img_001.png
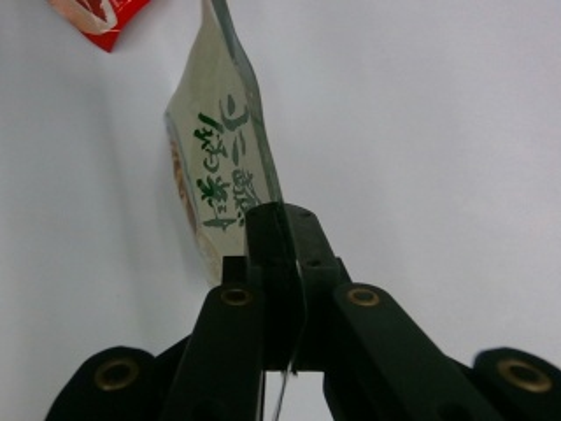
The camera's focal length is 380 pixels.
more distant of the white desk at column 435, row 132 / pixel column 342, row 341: The white desk at column 435, row 132.
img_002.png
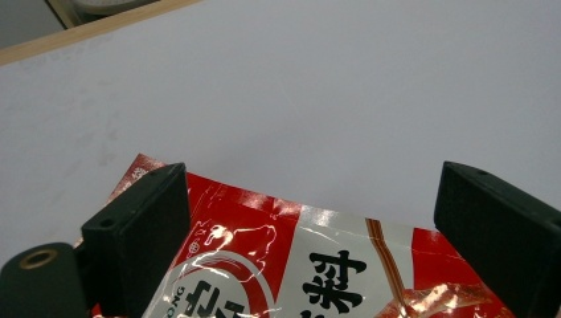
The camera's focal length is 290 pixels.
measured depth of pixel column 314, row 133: 20 cm.
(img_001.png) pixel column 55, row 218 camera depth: 22 cm.
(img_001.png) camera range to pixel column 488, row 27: 32 cm.
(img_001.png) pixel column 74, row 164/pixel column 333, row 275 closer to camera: Pixel column 333, row 275.
